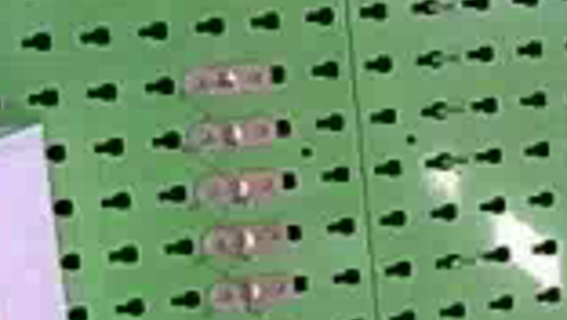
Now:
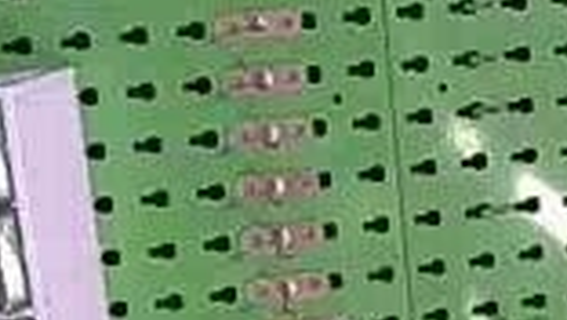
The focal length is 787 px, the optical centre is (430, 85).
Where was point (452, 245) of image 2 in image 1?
[423, 296]
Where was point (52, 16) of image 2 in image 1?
[20, 73]
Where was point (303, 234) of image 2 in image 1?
[273, 288]
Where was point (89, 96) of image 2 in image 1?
[56, 153]
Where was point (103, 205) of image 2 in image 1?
[70, 262]
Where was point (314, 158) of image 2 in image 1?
[283, 211]
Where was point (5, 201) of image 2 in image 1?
out of view
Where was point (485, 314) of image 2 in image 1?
out of view
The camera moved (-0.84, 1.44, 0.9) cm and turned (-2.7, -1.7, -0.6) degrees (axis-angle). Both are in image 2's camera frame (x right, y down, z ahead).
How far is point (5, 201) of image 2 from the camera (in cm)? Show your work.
In image 1: out of view, so can't triangulate
Depth ≈ 55.0 cm
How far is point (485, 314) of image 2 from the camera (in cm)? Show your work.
In image 1: out of view, so can't triangulate
Depth ≈ 79.2 cm
